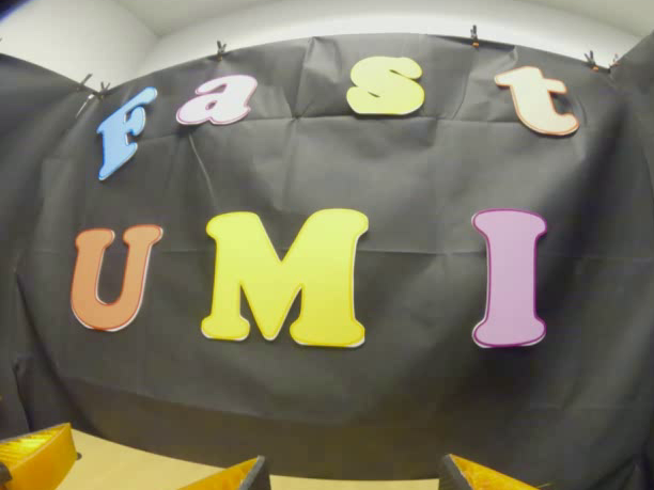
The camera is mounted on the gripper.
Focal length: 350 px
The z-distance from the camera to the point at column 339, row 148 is 55.3 cm.
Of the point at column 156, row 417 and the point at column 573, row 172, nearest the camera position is the point at column 573, row 172.
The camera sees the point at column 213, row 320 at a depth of 59.8 cm.
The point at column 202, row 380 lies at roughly 59.5 cm from the camera.
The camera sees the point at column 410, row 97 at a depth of 55.2 cm.
